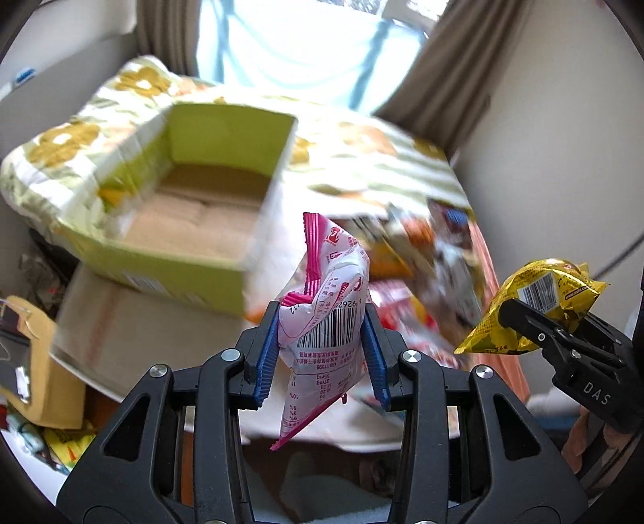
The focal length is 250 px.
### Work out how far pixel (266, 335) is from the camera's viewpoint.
The camera is 9.1 centimeters from pixel (266, 335).

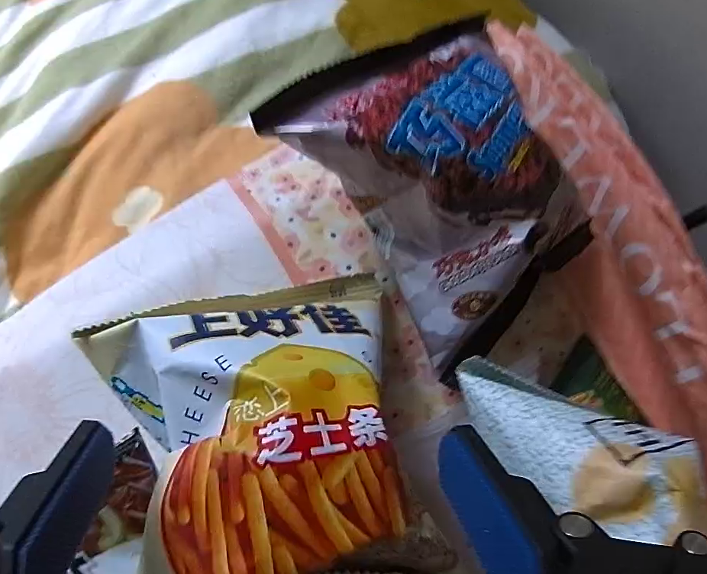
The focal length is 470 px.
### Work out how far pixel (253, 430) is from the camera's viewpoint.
The camera is 11.1 centimeters from pixel (253, 430).

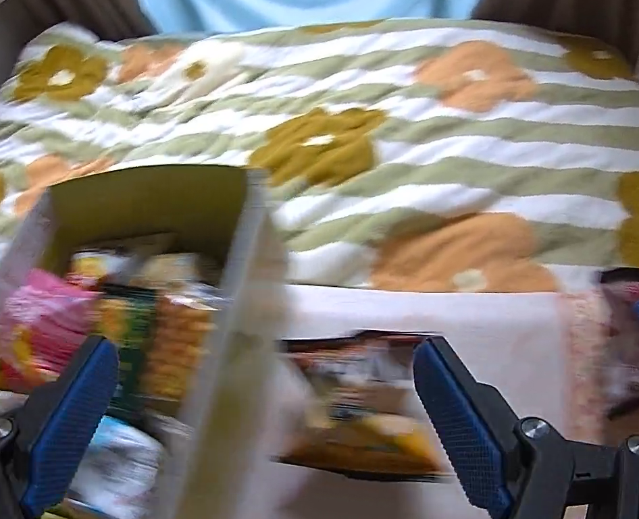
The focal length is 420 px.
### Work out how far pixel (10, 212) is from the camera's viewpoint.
The camera is 74.0 centimeters from pixel (10, 212).

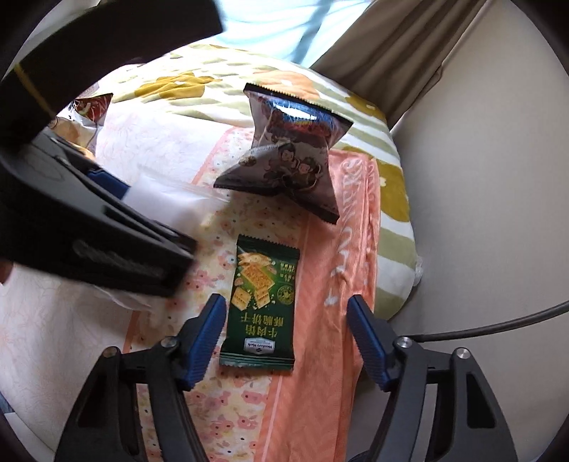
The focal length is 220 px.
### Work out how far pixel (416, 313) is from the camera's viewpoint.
The camera is 57.4 centimeters from pixel (416, 313).

